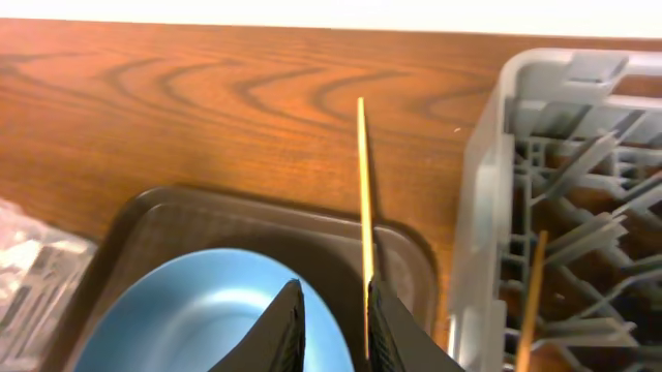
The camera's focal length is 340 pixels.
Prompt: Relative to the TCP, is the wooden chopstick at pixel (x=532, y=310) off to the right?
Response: Yep

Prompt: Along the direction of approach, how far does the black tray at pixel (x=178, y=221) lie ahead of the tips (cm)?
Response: Measured along the approach axis, the fingertips are short of the black tray by 20.5 cm.

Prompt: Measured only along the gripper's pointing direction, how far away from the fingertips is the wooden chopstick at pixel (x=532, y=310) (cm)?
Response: The fingertips would come level with the wooden chopstick at pixel (x=532, y=310) after a forward move of 9.1 cm.

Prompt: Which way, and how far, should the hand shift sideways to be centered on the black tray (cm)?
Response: The left-right offset of the black tray with respect to the end effector is 14.5 cm to the left.

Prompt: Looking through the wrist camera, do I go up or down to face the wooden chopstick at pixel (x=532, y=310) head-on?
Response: For the jaws to point directly at the wooden chopstick at pixel (x=532, y=310), the camera frame direction is down.

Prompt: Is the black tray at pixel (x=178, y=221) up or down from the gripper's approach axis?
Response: In the gripper's own frame, the vertical direction toward the black tray at pixel (x=178, y=221) is down.

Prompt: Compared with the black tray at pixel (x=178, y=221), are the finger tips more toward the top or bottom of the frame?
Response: The finger tips are nearer the bottom of the frame than the black tray at pixel (x=178, y=221).

